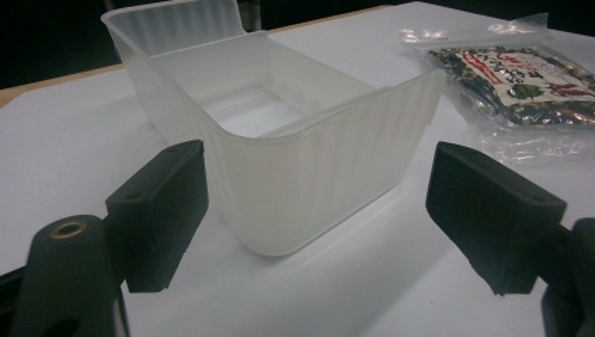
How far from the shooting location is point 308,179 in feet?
0.452

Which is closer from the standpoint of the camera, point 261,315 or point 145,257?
point 145,257

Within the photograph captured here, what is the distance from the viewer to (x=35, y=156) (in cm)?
25.1

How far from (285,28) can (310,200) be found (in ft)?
1.506

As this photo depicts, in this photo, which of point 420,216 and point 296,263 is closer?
point 296,263

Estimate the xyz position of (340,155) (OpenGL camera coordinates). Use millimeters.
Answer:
(20, 6, -143)

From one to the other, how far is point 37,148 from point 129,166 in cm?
9.4

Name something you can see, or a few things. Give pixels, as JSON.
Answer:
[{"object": "tub", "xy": [281, 134]}]

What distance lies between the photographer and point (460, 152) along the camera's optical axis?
3.67 inches

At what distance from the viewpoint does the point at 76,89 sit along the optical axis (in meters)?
0.345

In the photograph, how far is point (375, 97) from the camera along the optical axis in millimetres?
133

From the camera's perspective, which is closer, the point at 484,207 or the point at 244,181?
the point at 484,207

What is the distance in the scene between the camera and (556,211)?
6.8 centimetres

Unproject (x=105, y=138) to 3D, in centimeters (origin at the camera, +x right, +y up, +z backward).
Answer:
(-17.1, 2.7, -27.1)

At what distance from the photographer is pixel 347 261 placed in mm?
174

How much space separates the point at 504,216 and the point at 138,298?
169mm

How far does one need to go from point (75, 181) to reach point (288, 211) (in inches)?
7.20

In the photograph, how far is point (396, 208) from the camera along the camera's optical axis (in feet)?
0.673
